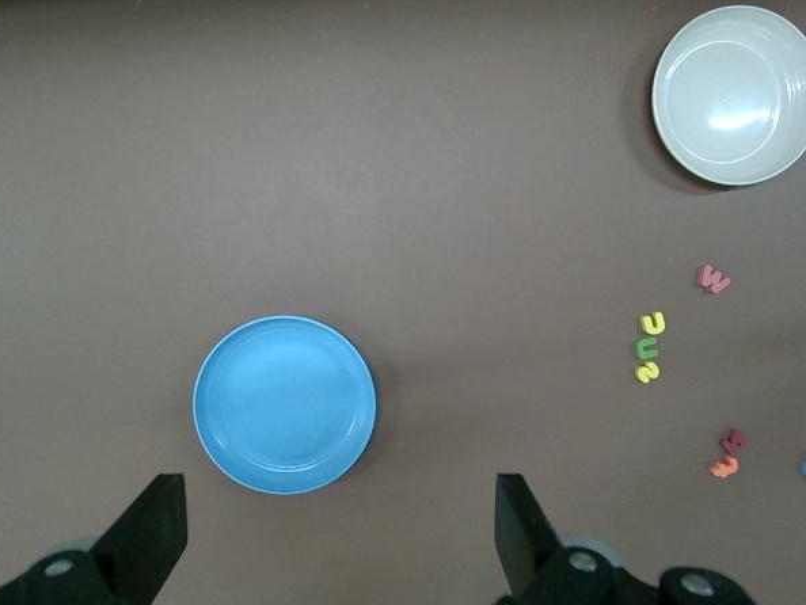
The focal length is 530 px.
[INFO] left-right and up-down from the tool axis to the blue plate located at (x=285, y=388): Left 9.2 centimeters, down 9.1 centimeters.
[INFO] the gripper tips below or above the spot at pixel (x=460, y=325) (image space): Below.
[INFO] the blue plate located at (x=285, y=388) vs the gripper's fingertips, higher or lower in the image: Higher.
